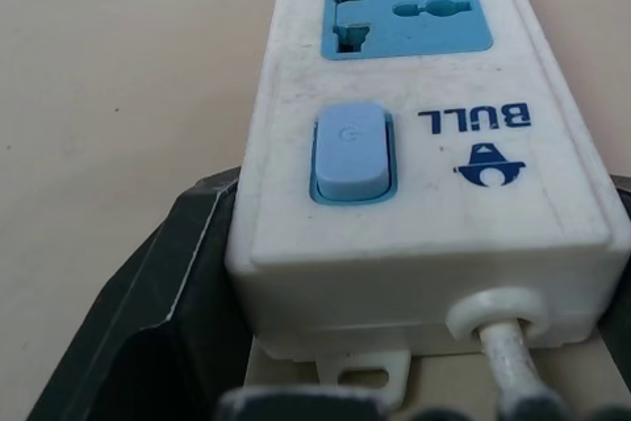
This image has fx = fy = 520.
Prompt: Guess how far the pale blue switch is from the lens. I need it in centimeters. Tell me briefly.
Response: In camera coordinates, the pale blue switch has a depth of 7.6 centimetres.

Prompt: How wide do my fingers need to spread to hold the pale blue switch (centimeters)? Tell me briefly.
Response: The breadth of the pale blue switch is about 1.0 centimetres.

